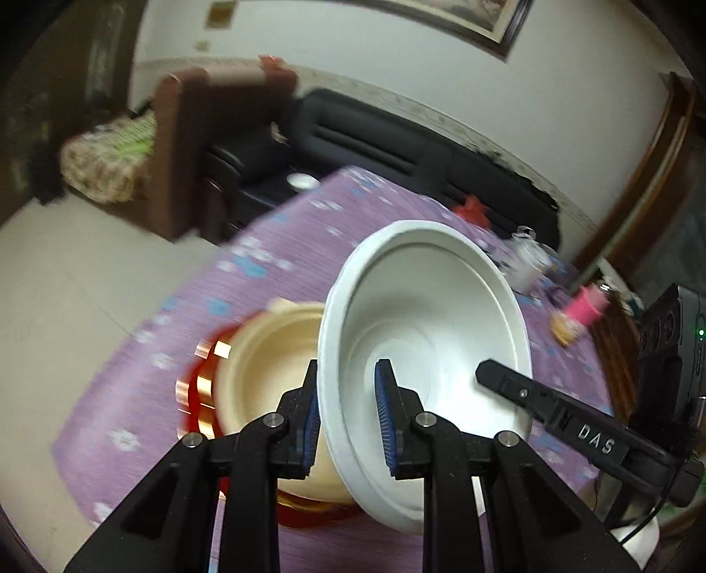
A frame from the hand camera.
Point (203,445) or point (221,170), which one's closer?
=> point (203,445)
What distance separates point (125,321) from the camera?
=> 91.4 cm
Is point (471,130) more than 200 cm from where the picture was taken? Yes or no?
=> no
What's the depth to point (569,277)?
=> 57.5 cm
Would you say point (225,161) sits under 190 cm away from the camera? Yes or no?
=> yes
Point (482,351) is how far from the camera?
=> 16.7 cm
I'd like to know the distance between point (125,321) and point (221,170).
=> 83.8 cm
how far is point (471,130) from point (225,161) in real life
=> 143.1 cm
